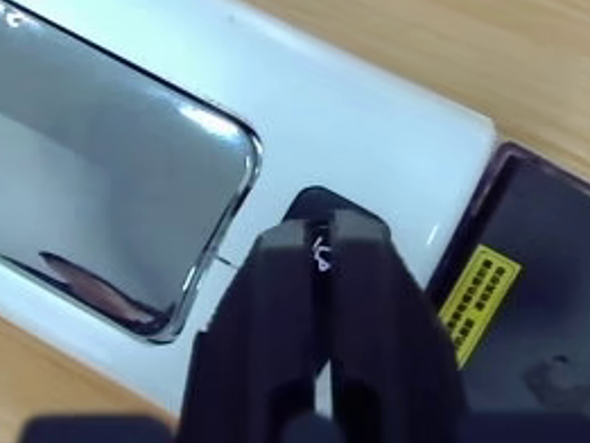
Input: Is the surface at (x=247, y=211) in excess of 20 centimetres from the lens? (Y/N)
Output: N
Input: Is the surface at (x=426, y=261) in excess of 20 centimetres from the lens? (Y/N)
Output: N
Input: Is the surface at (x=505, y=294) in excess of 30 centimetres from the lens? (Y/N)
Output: N
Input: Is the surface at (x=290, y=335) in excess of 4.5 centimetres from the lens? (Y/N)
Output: Y
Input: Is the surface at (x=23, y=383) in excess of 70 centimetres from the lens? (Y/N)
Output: N
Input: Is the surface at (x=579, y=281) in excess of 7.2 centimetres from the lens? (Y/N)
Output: Y
